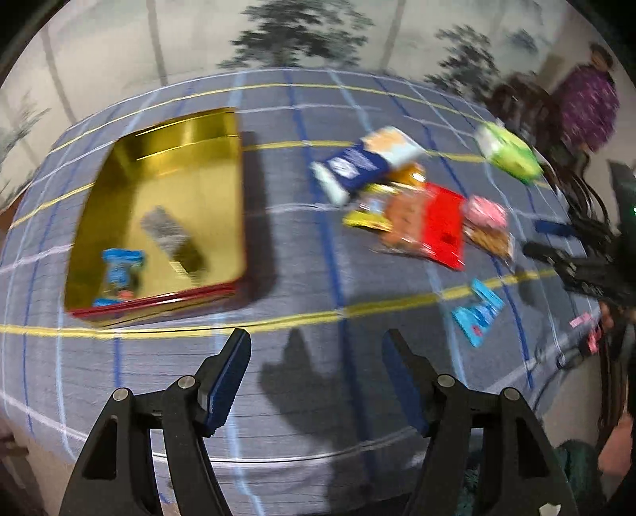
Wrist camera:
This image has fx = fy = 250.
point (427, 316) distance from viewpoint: 202 millimetres
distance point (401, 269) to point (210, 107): 389 millimetres
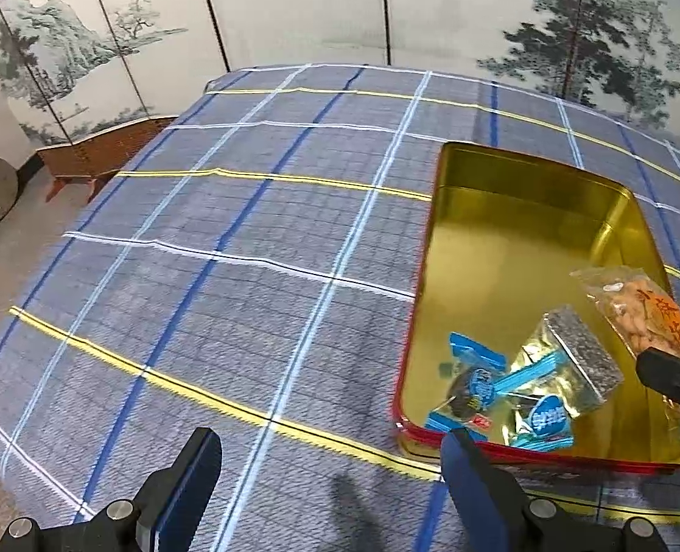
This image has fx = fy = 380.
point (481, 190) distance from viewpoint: 309 millimetres
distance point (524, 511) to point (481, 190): 288 millimetres
